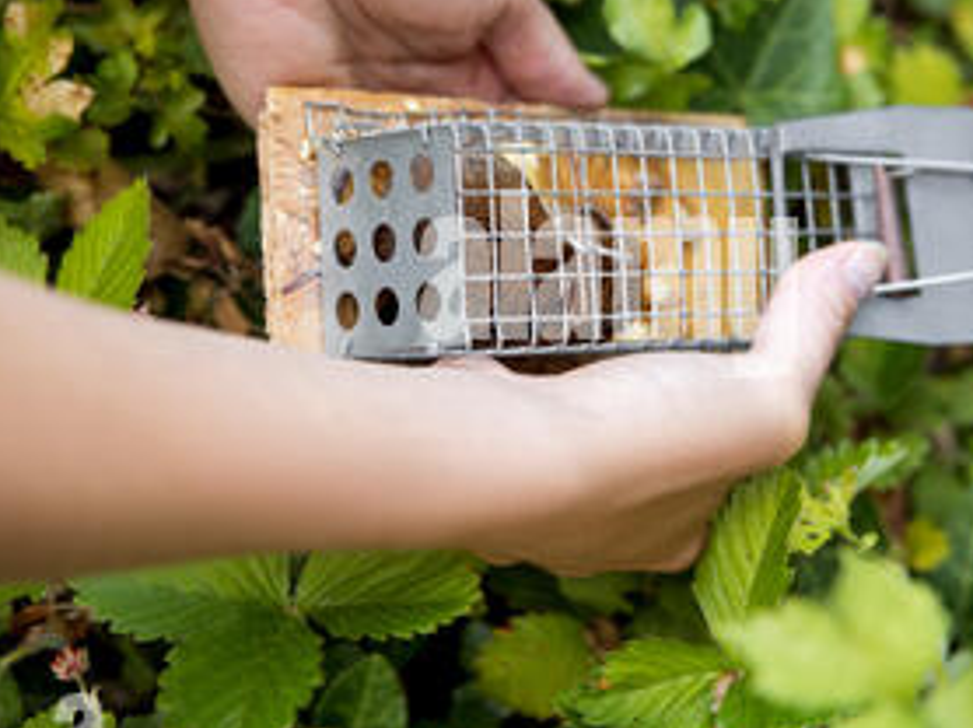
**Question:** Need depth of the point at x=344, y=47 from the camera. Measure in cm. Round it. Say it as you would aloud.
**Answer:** fifty-two centimetres

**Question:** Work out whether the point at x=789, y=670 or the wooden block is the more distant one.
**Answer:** the wooden block

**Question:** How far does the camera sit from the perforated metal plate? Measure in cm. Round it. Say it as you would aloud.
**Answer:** forty-eight centimetres

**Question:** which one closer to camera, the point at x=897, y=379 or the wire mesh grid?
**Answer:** the wire mesh grid

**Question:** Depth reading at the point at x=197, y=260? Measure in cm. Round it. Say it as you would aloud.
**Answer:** fifty-five centimetres

